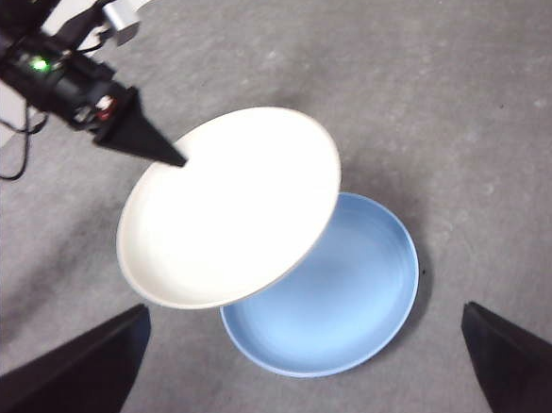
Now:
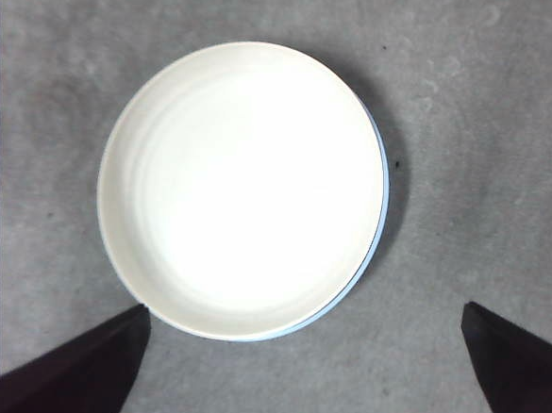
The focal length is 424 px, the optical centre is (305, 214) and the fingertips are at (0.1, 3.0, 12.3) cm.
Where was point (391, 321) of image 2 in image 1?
[416, 382]
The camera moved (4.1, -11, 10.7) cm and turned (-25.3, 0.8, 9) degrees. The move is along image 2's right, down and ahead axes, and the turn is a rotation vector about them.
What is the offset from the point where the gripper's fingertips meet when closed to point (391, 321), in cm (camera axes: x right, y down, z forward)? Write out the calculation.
Match in image 1: (416, 382)
Lens distortion: small
With the camera's turn undone = (416, 382) rotated by (25.3, -0.8, -9) degrees = (412, 170)
Parallax in y = 170 - 321 = -151 px
Pixels from centre = 170 - 214 = -44 px
Depth = (focal length · move down - pixels from centre · move ahead) / parallax = (424 · (-11) - (-44) · 10.7) / (-151) = (-4664 - (-470.8)) / (-151) = -4193.2 / (-151) = 27.8 cm
Right of the camera = (x - centre x) · depth / focal length = (391 - 305) · 27.8 / 424 = 5.6 cm
Down from the camera = (y - centre y) · depth / focal length = (321 - 214) · 27.8 / 424 = 7.0 cm
Offset = (right, down, depth) - fingertips = (5.6, 7.0, 27.8) - (0.1, 3.0, 12.3) = (5.5, 4.0, 15.5) cm
Between the fingers? no
